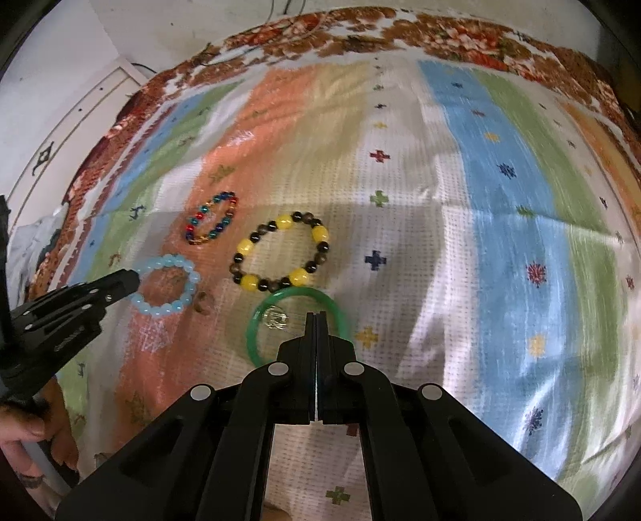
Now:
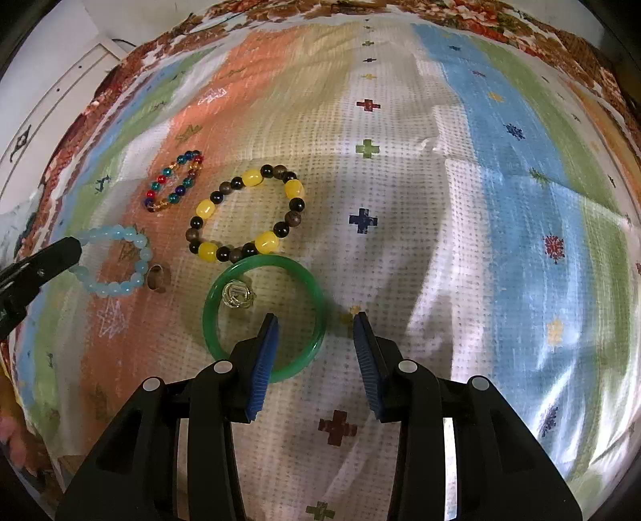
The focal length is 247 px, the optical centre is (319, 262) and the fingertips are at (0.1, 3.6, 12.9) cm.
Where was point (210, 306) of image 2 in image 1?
[252, 327]
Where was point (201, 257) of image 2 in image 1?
[243, 287]
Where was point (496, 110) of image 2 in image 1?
[492, 151]
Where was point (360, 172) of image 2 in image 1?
[373, 219]
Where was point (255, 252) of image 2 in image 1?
[289, 284]
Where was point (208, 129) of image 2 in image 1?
[240, 172]
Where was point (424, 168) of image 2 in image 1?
[425, 214]
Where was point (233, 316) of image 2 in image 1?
[271, 334]
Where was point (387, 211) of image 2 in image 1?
[394, 251]
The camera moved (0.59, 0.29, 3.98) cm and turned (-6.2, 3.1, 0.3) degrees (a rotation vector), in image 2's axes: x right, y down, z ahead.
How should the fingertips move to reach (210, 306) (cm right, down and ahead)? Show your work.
Match in image 1: (252, 327)
Lens distortion: too large to triangulate
Depth by eye: about 13.5 cm
Right of the camera: about -6.5 cm
Down from the camera: about 2.6 cm
Offset = (right, down, depth) - fingertips = (-6.5, 2.6, 13.5) - (0.1, 3.6, 12.9) = (-6.6, -1.0, 0.6) cm
Would the fingertips close on that exact spot? no
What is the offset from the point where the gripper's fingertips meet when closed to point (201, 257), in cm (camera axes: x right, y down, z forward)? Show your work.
Match in image 1: (243, 287)
Lens distortion: too large to triangulate
Depth by eye: about 14.8 cm
Right of the camera: about -7.7 cm
Down from the camera: about -0.3 cm
Offset = (right, down, depth) - fingertips = (-7.7, -0.3, 14.8) - (0.1, 3.6, 12.9) = (-7.8, -3.9, 1.9) cm
Would the fingertips close on that exact spot? no
